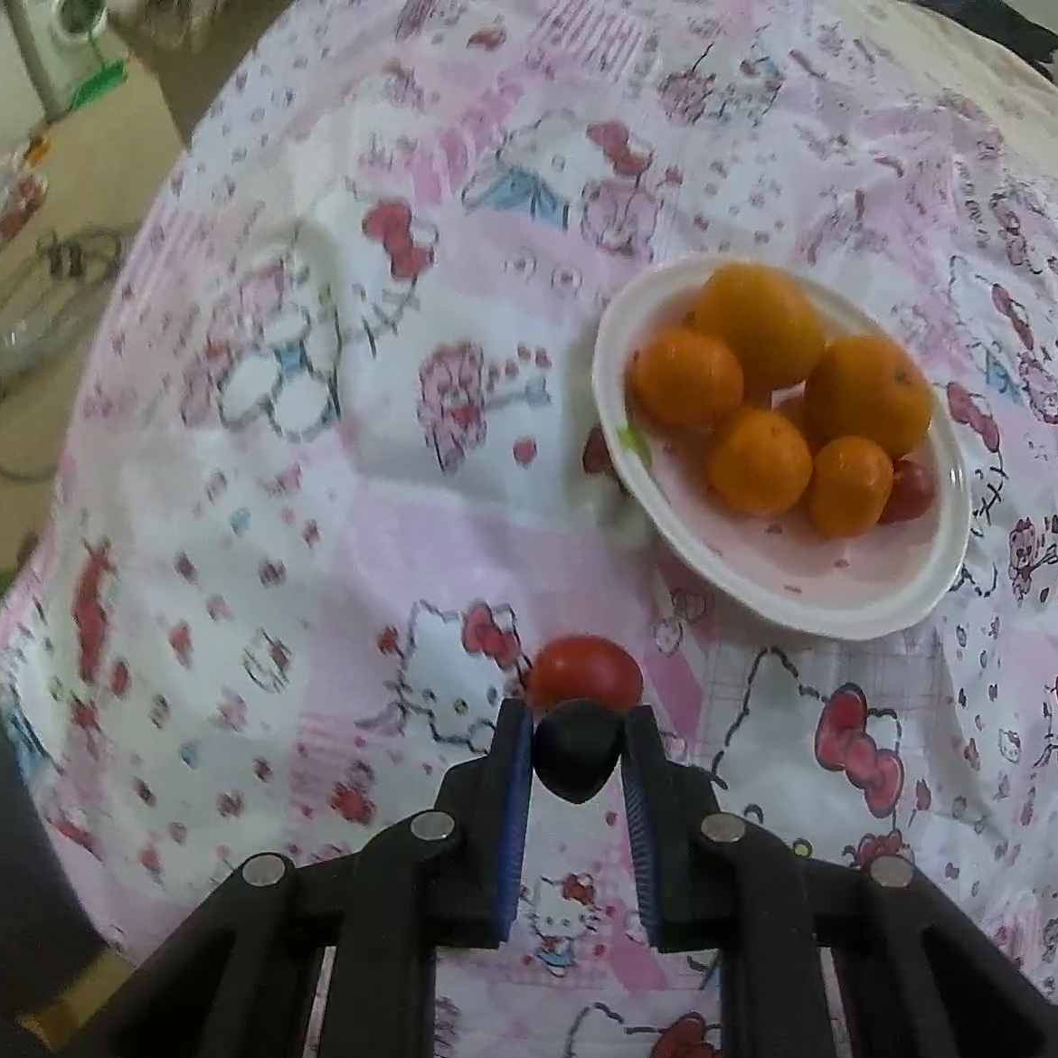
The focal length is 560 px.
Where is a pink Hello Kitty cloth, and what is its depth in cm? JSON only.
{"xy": [336, 487], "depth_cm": 18.3}
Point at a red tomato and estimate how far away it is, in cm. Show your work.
Pixel: (572, 667)
Edges: (529, 672), (640, 672)
Span in the image = 640 - 529 = 111 px
True span ≈ 3.8 cm
Distance from the camera = focal length · true span / span in the image = 560 · 3.8 / 111 = 19.2 cm
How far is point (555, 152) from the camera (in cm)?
24.6
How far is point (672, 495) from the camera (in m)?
0.21
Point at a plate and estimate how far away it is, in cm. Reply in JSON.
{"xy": [869, 585], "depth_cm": 21.9}
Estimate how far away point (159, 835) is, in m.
0.14
